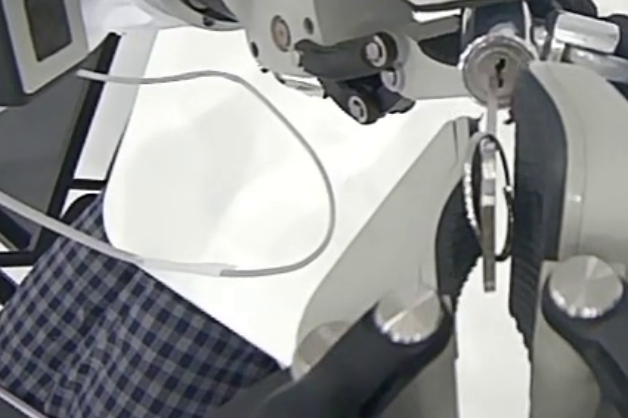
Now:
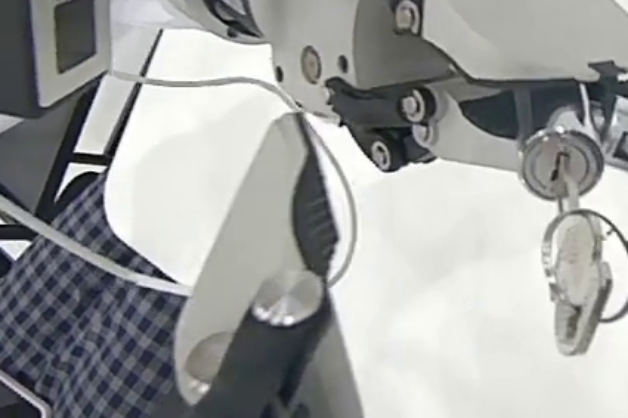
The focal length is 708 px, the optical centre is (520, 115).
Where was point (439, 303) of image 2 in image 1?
hidden
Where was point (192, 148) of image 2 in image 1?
[188, 150]
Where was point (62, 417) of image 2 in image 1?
out of view
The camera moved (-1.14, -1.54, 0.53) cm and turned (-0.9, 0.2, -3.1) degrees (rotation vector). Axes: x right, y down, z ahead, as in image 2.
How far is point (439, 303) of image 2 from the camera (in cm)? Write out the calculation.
In image 1: hidden, so can't triangulate
Depth ≈ 51.8 cm
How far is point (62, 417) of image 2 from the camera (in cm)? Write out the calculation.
In image 1: out of view, so can't triangulate
Depth ≈ 68.5 cm
